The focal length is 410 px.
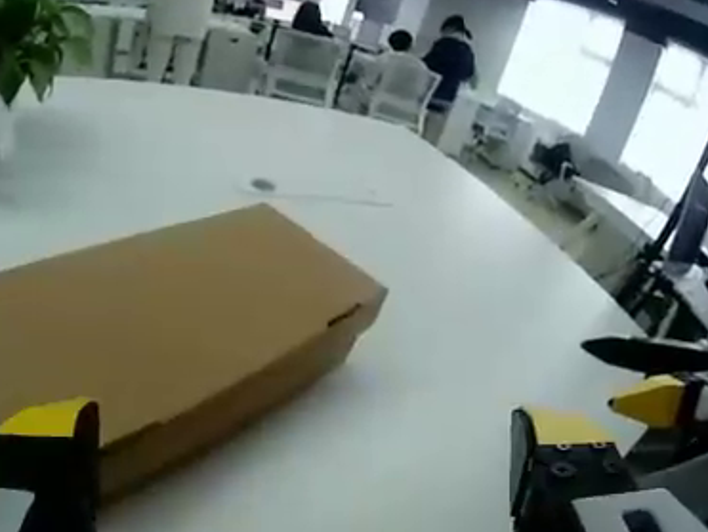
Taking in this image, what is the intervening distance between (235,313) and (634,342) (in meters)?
0.319

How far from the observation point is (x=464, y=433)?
0.359 m

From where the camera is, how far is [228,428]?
0.846 ft

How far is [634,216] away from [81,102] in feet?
8.883

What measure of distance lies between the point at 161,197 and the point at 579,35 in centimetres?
610.2

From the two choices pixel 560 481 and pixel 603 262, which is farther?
pixel 603 262

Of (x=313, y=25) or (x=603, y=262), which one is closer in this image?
(x=603, y=262)

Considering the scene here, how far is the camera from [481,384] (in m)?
0.426

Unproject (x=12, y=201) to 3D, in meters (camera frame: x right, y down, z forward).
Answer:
(-0.423, -0.077, 0.369)

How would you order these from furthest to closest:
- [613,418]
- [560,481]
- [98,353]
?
[613,418]
[98,353]
[560,481]

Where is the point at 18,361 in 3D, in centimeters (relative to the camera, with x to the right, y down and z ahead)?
(-17.9, 5.6, 15.9)

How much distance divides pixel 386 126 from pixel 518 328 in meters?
0.917

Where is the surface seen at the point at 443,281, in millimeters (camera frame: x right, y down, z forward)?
(130, 22, 579)

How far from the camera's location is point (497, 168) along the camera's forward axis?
489.4 centimetres

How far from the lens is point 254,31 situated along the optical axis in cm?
298.3

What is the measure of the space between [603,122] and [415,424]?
5.516m

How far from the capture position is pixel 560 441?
92 mm

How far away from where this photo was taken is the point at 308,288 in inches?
12.02

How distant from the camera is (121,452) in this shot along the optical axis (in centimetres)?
16.0

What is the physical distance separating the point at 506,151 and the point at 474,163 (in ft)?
1.689

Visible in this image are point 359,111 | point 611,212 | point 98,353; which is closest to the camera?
point 98,353

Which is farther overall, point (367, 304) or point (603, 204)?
point (603, 204)

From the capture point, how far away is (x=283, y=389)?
295 millimetres
